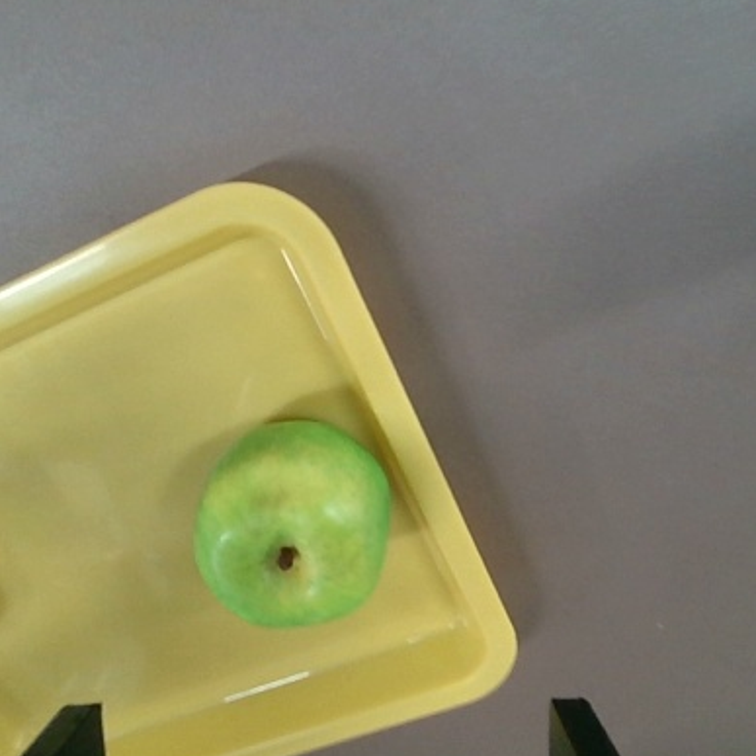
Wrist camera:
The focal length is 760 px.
The apple sits 0.274 m from the camera.
To fit around the apple, the fingers should spread 0.074 m.
